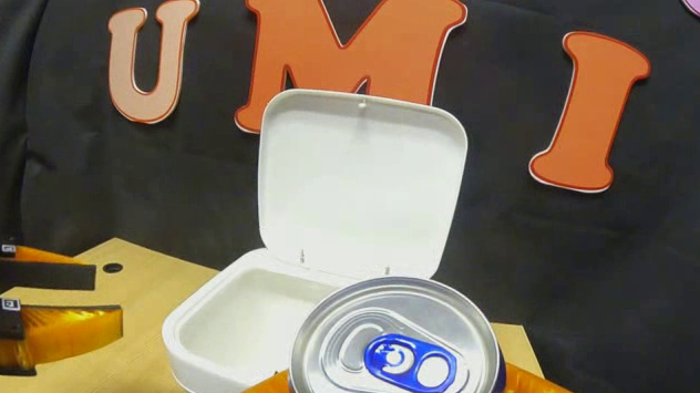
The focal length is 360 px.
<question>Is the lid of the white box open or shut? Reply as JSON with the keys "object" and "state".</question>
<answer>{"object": "white box", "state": "open"}</answer>
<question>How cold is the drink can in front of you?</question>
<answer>I can't tell its temperature from a photo.</answer>
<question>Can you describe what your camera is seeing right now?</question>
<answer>A drink can with a blue pull tab is in front of a white lidded box on a light wooden table, with large cut-out letters on a black backdrop behind.</answer>
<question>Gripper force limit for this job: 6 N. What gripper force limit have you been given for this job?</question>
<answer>6 N</answer>
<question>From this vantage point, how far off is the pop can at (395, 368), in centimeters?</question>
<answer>8.7 cm</answer>
